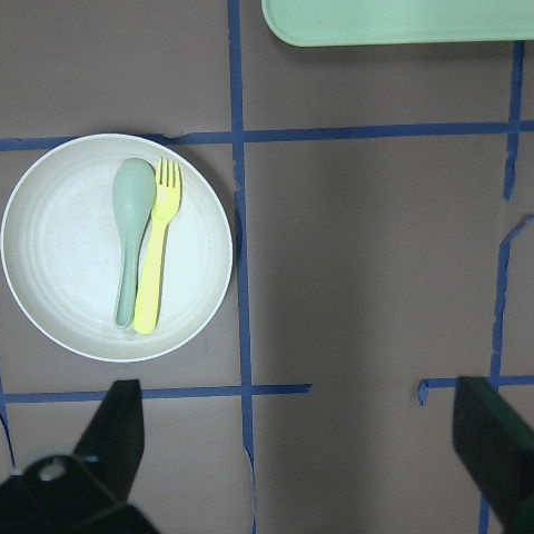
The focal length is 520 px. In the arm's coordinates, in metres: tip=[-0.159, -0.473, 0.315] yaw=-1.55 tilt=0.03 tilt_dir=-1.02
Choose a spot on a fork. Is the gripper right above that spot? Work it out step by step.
Fork: pixel (167, 203)
Going straight down, the gripper lands at: (270, 241)
Gap right in the picture: about -0.087 m
Gap up in the picture: about 0.038 m
Picture right, in the arm's axes = (cos(yaw), sin(yaw)) = (cos(-1.55), sin(-1.55)) = (0.021, -1.000)
Picture up, in the arm's axes = (-sin(yaw), cos(yaw)) = (1.000, 0.021)
Move = gap right * picture right + gap up * picture up = -0.087 * (0.021, -1.000) + 0.038 * (1.000, 0.021) = (0.036, 0.088) m
Goal = tip + move = (-0.159, -0.473) + (0.036, 0.088) = (-0.123, -0.385) m
Length of the move = sqrt(0.036^2 + 0.088^2) = 0.095 m
Lined up (within 0.02 m)? 0.095 >= 0.02, so no
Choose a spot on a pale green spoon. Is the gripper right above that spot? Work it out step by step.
Pale green spoon: pixel (135, 186)
Going straight down, the gripper lands at: (270, 241)
Gap right in the picture: about -0.114 m
Gap up in the picture: about 0.052 m
Picture right, in the arm's axes = (cos(yaw), sin(yaw)) = (cos(-1.55), sin(-1.55)) = (0.021, -1.000)
Picture up, in the arm's axes = (-sin(yaw), cos(yaw)) = (1.000, 0.021)
Move = gap right * picture right + gap up * picture up = -0.114 * (0.021, -1.000) + 0.052 * (1.000, 0.021) = (0.050, 0.115) m
Goal = tip + move = (-0.159, -0.473) + (0.050, 0.115) = (-0.109, -0.358) m
Length of the move = sqrt(0.050^2 + 0.115^2) = 0.125 m
Lined up (within 0.02 m)? 0.125 >= 0.02, so no
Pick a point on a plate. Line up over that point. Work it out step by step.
Plate: pixel (61, 255)
Going straight down, the gripper lands at: (270, 241)
Gap right in the picture: about -0.189 m
Gap up in the picture: about -0.009 m
Picture right, in the arm's axes = (cos(yaw), sin(yaw)) = (cos(-1.55), sin(-1.55)) = (0.021, -1.000)
Picture up, in the arm's axes = (-sin(yaw), cos(yaw)) = (1.000, 0.021)
Move = gap right * picture right + gap up * picture up = -0.189 * (0.021, -1.000) + (-0.009) * (1.000, 0.021) = (-0.013, 0.189) m
Goal = tip + move = (-0.159, -0.473) + (-0.013, 0.189) = (-0.172, -0.284) m
Length of the move = sqrt((-0.013)^2 + 0.189^2) = 0.189 m
Lined up to begin with (within 0.02 m)? 0.189 >= 0.02, so no
